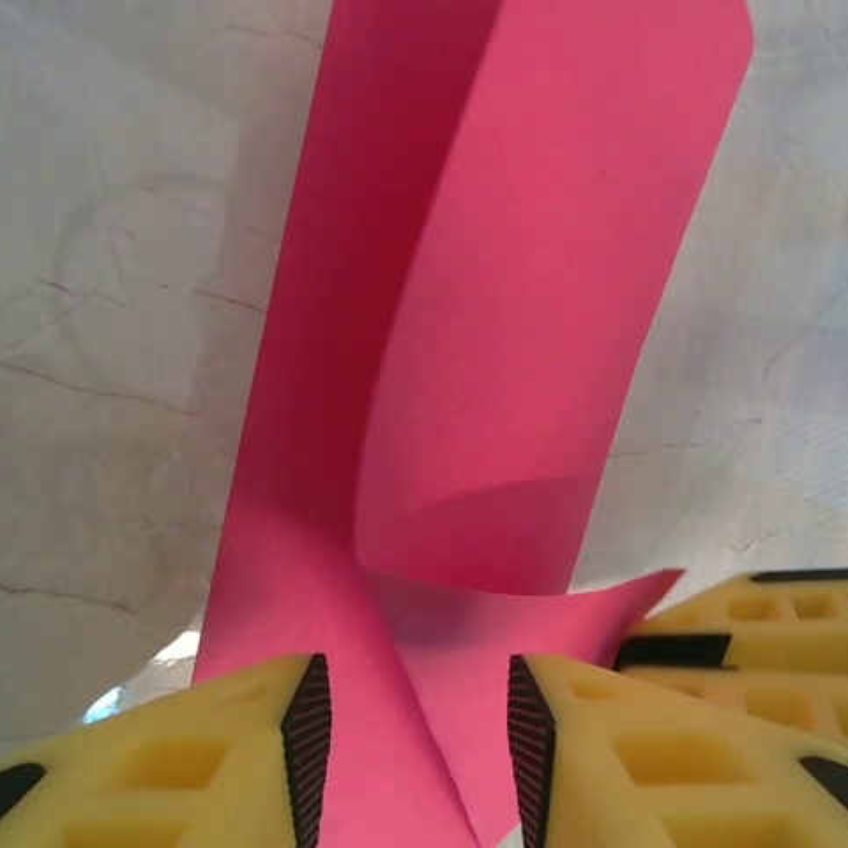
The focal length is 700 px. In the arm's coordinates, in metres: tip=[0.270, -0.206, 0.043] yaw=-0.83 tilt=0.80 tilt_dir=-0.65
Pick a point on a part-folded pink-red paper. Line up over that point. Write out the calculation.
Part-folded pink-red paper: at (506, 158)
Spot straight below the gripper: (305, 615)
Offset right in the image ≈ 0.041 m
Offset up in the image ≈ 0.068 m
Image right, in the arm's axes = (cos(yaw), sin(yaw)) = (cos(-0.83), sin(-0.83)) = (0.675, -0.738)
Image up, in the arm's axes = (-sin(yaw), cos(yaw)) = (0.738, 0.675)
Move = offset right * image right + offset up * image up = 0.041 * (0.675, -0.738) + 0.068 * (0.738, 0.675) = (0.078, 0.016) m
Target = tip + move = (0.270, -0.206) + (0.078, 0.016) = (0.348, -0.190) m
Length of the move = sqrt(0.078^2 + 0.016^2) = 0.080 m
Already lined up (within 0.02 m)? 0.080 >= 0.02, so no
